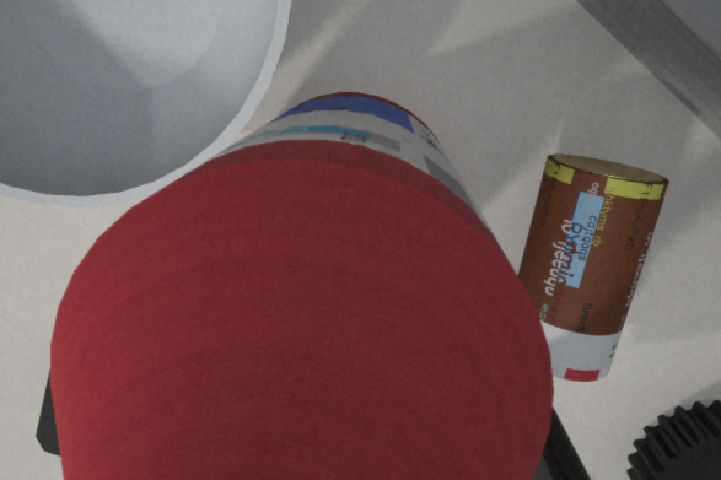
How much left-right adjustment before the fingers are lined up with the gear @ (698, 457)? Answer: Best guess: 11.1 cm right.
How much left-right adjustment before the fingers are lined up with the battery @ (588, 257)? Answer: Best guess: 5.8 cm right.
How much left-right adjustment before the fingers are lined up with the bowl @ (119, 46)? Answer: Best guess: 7.7 cm left.
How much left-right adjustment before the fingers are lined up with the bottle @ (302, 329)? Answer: Best guess: 0.7 cm left.
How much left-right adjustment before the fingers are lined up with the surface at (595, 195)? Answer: Best guess: 5.8 cm right.
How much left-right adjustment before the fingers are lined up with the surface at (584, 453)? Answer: Best guess: 8.0 cm right.
